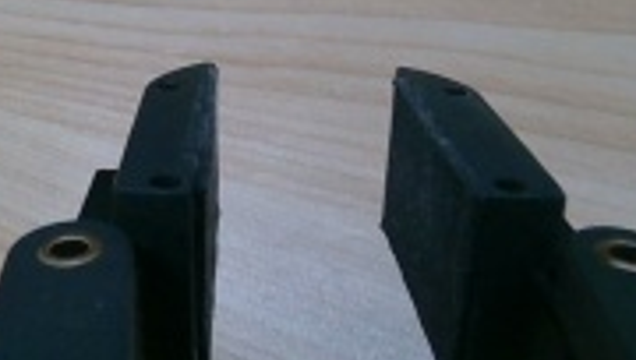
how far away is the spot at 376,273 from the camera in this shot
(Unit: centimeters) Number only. 15.3
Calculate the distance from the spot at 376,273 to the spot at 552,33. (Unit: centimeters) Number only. 8.0
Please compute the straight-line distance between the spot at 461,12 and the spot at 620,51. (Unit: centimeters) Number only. 3.8
